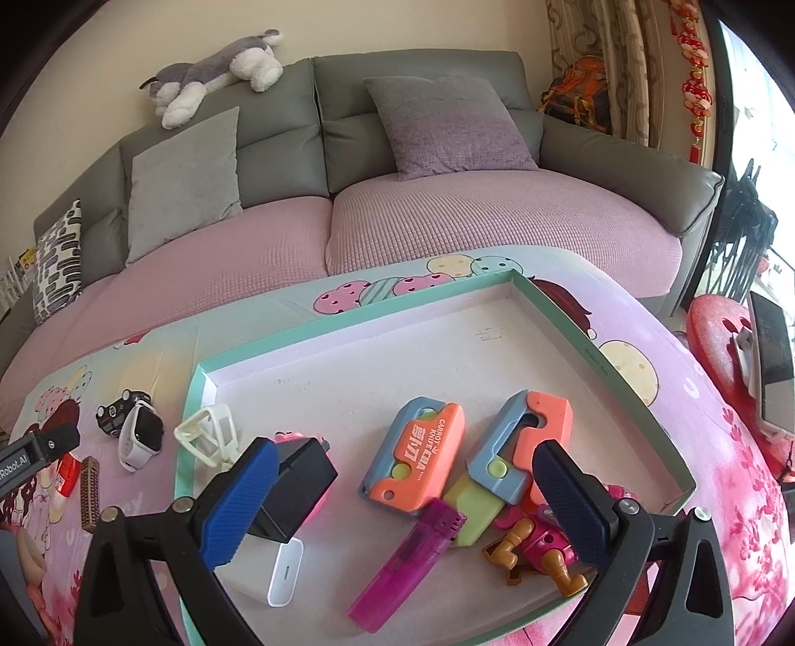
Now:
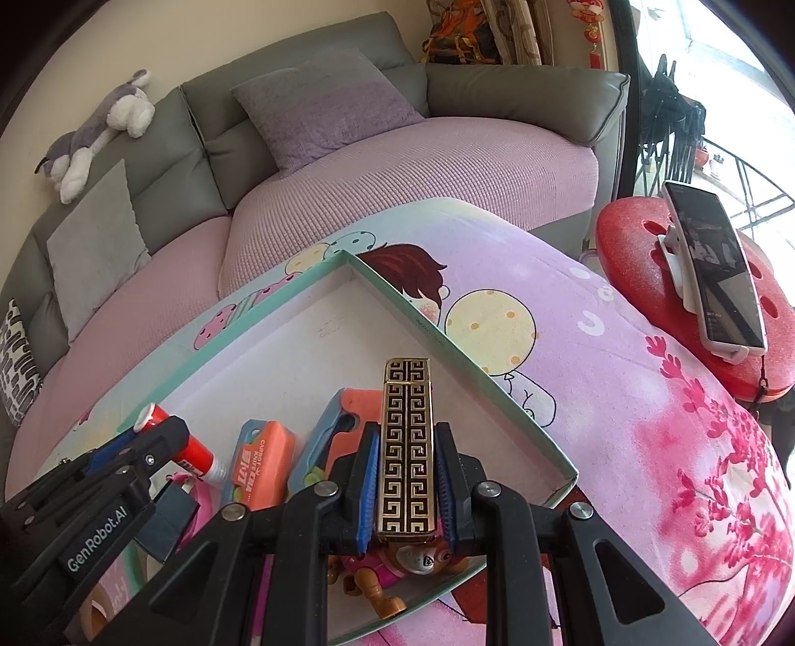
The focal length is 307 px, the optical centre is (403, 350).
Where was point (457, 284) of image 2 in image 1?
[601, 331]
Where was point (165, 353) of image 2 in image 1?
[268, 304]
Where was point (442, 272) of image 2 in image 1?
[589, 317]
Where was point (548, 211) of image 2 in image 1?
[634, 287]
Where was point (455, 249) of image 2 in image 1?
[594, 300]
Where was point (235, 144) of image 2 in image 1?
[356, 133]
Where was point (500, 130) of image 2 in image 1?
[609, 201]
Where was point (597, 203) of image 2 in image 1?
[672, 291]
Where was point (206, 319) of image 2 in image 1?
[327, 286]
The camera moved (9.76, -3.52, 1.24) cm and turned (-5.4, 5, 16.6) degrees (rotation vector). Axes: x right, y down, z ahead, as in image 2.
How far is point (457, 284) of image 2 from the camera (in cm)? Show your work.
Match in image 1: (601, 331)
Lens distortion: too large to triangulate
Depth by eye ≈ 22.4 cm
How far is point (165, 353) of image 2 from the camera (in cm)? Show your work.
Match in image 1: (268, 304)
Lens distortion: too large to triangulate
Depth by eye ≈ 29.2 cm
